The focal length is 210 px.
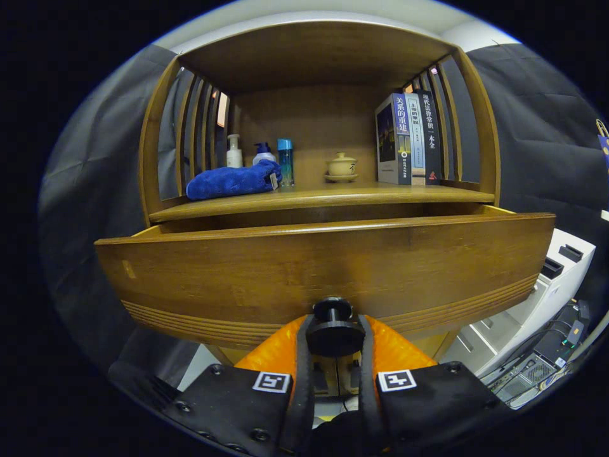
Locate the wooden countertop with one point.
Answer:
[332,198]

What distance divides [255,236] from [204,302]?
0.303 feet

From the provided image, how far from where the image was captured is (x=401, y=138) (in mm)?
393

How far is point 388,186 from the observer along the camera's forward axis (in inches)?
14.17

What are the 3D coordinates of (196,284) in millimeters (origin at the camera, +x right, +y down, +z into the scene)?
(-96, 53, 158)

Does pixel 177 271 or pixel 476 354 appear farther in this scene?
pixel 476 354

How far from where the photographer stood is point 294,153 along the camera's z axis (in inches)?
24.80

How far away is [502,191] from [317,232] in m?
1.360

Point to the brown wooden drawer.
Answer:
(325, 270)

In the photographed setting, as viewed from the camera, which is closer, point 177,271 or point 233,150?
point 177,271

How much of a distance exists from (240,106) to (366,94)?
1.443 ft

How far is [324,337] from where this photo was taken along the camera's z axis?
11.2 centimetres

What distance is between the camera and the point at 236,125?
61.4 cm

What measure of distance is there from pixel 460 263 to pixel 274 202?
22.7 centimetres

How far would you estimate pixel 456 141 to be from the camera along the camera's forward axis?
0.316 metres

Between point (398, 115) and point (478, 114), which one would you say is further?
point (398, 115)

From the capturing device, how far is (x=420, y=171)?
41.0 centimetres

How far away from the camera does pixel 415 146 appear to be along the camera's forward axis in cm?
39.3

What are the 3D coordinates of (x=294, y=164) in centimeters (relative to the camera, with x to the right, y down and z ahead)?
(-3.7, -23.6, 63.9)

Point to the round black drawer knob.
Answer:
(335, 325)
